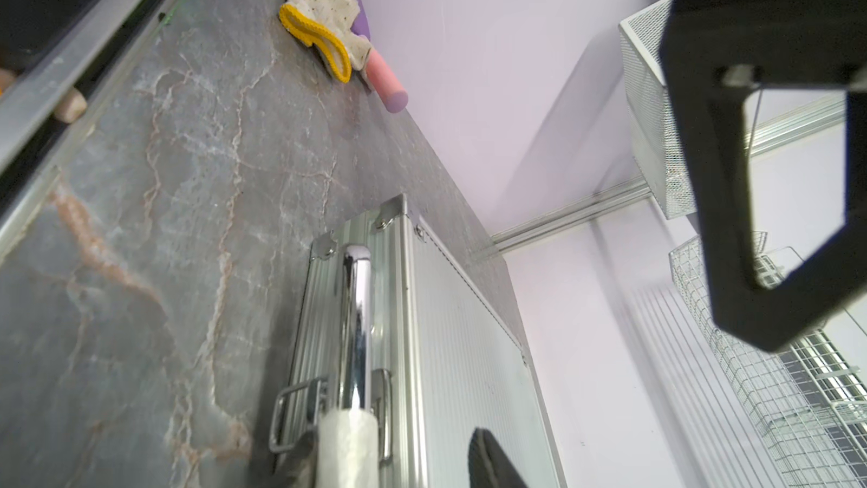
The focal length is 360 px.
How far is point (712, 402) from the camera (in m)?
0.549
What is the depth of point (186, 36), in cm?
18.1
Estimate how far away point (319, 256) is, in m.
0.199
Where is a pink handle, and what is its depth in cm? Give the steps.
Position in the image: (385, 83)
Endpoints: (369, 56), (402, 109)
Apparent size = sqrt((402 - 369)**2 + (109 - 56)**2) = 62 px
True size ~ 6.3 cm
Distance = focal length * true size / apparent size = 360 * 6.3 / 62 = 36.6 cm
